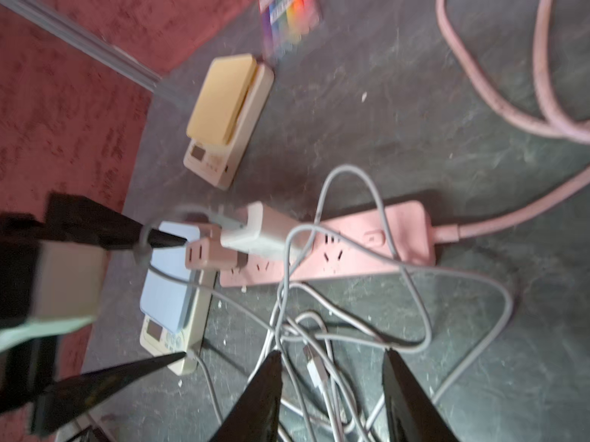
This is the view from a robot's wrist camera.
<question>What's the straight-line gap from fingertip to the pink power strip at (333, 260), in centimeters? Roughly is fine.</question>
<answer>I'd put it at 12 centimeters.</answer>
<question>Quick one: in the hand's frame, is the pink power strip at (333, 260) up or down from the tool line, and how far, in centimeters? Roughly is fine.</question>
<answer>Shift 3 centimeters down.</answer>
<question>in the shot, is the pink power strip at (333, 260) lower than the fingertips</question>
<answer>No.</answer>
